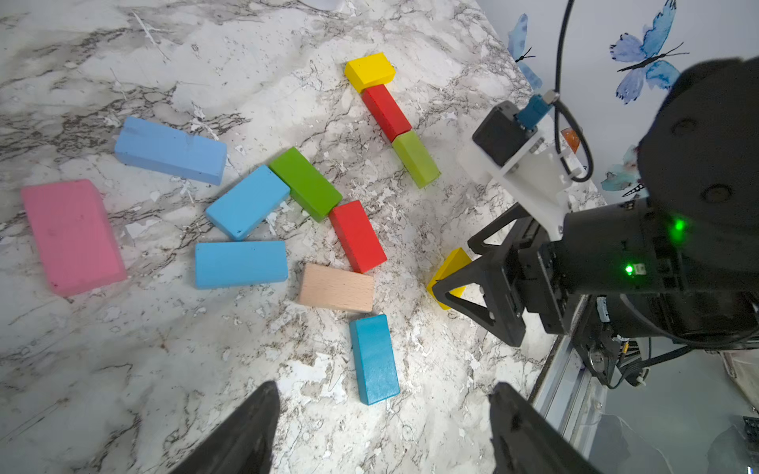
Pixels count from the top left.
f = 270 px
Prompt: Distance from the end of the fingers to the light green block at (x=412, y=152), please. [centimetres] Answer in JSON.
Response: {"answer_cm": 25.5}

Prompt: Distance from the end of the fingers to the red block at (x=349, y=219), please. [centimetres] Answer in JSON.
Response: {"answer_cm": 16.2}

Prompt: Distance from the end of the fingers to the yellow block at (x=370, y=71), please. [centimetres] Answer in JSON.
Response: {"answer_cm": 31.9}

